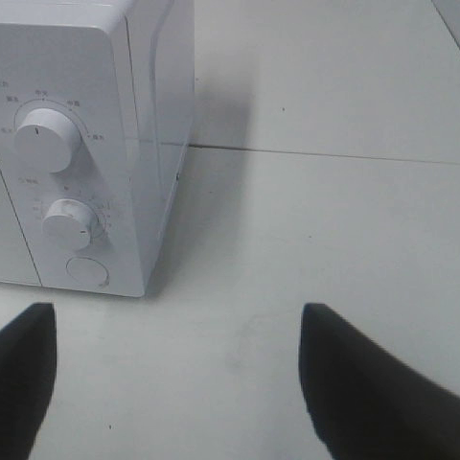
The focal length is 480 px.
the timer knob @ (69, 222) width, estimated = 1.3 inches
depth at the round button @ (48, 139) = 11.3 inches
camera depth of the timer knob @ (69, 222) = 13.1 inches
